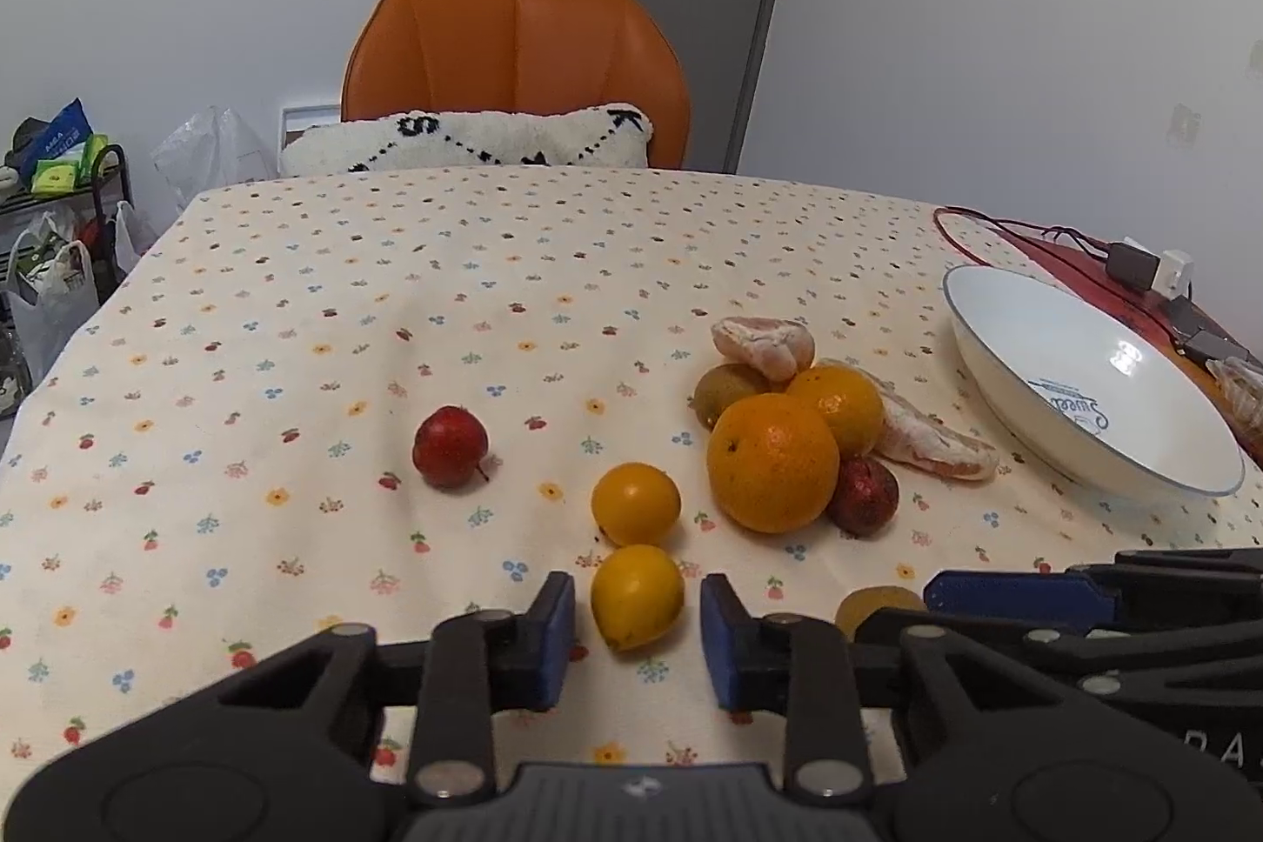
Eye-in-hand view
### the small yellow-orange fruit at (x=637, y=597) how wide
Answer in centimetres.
2.5

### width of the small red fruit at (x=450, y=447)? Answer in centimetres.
2.3

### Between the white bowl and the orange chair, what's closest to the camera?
white bowl

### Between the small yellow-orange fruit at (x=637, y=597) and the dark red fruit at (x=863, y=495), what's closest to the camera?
small yellow-orange fruit

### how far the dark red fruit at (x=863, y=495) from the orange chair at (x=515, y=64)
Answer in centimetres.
83.5

